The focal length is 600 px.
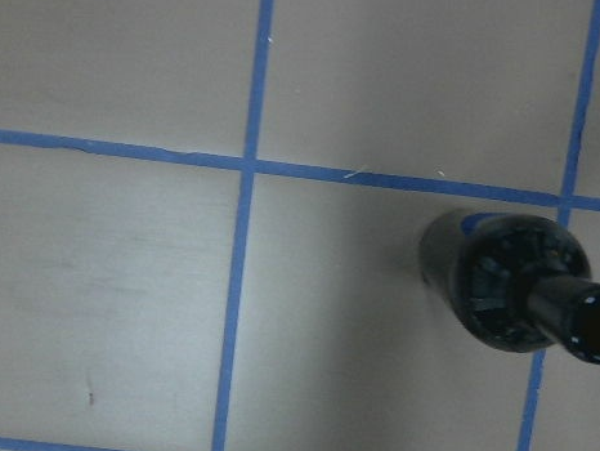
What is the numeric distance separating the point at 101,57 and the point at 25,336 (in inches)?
8.70

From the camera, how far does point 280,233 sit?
456mm

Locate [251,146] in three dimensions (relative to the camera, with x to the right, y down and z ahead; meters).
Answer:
(-0.036, -0.059, 0.453)

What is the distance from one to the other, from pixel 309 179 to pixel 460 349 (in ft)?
0.577

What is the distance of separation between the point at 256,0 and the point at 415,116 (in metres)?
0.143

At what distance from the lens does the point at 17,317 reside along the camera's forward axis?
47.5 cm

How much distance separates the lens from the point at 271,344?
46.2 cm

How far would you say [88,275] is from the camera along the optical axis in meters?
0.469

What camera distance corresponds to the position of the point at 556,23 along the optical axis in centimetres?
43.1

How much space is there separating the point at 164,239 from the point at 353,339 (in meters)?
0.164

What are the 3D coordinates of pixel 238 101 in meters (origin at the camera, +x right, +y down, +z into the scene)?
(-0.045, -0.092, 0.451)

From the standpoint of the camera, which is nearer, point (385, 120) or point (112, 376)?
point (385, 120)

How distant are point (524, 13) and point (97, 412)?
445mm

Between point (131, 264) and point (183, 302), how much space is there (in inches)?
1.89

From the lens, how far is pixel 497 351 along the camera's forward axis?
45.0 centimetres

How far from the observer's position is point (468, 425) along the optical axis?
455 millimetres

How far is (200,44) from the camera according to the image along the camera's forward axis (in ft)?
1.478

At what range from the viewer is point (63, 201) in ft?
1.529

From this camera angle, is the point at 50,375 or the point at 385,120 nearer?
the point at 385,120

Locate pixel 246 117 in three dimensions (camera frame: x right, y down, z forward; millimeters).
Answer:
(-39, -80, 452)
